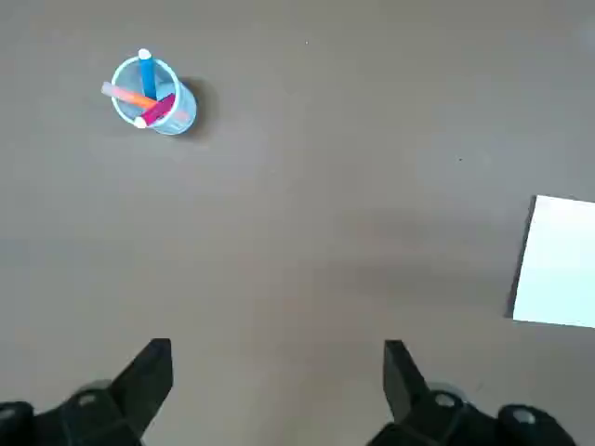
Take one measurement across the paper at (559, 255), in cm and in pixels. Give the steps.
Physical size ≈ 21.0 cm
Edges: (553, 322), (565, 200)
Apparent size = √((565 − 553)² + (322 − 200)²) = 123 px
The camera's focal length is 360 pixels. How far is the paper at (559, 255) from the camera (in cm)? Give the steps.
Distance = focal length × physical size ÷ apparent size = 360 × 21.0 ÷ 123 = 61.5 cm
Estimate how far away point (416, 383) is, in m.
0.11
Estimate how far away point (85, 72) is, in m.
0.56
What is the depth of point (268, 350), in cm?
62.3
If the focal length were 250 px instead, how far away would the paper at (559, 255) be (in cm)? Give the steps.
Distance = focal length × physical size ÷ apparent size = 250 × 21.0 ÷ 123 = 42.7 cm
